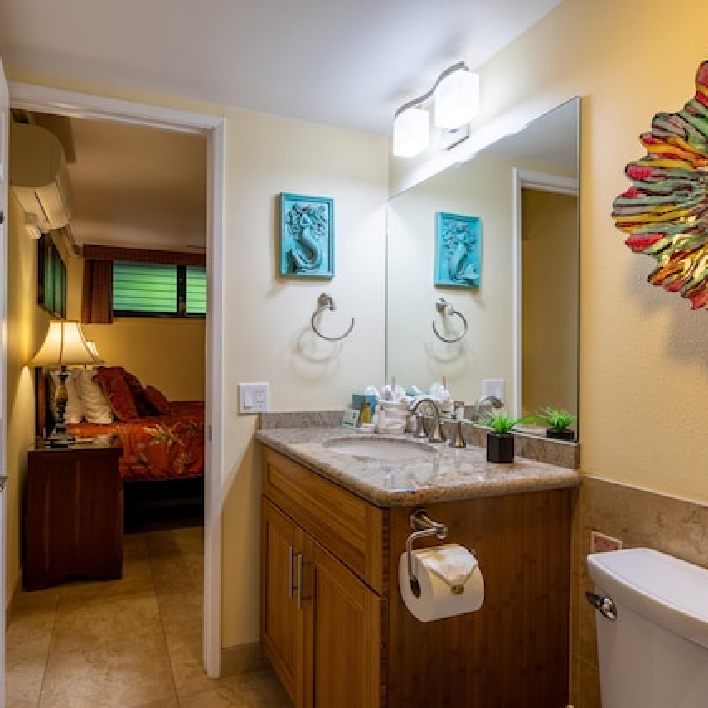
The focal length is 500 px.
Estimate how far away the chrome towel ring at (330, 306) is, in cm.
212.5
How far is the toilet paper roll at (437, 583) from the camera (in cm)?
106.6
